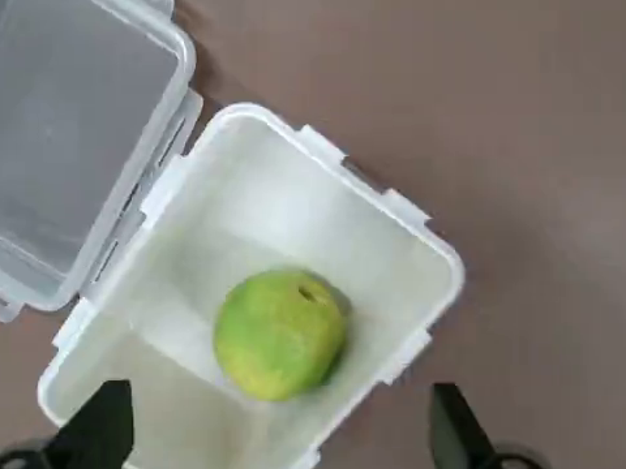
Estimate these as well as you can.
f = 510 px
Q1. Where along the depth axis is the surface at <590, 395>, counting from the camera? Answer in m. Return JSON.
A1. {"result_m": 0.376}

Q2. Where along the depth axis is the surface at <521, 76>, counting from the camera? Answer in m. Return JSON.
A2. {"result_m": 0.320}

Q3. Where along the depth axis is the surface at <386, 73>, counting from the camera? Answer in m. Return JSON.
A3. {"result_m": 0.324}

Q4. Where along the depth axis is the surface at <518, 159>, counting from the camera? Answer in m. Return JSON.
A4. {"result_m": 0.334}

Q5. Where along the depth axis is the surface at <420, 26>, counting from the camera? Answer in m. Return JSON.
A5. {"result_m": 0.315}

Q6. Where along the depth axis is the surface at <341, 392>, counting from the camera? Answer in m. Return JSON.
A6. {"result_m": 0.293}

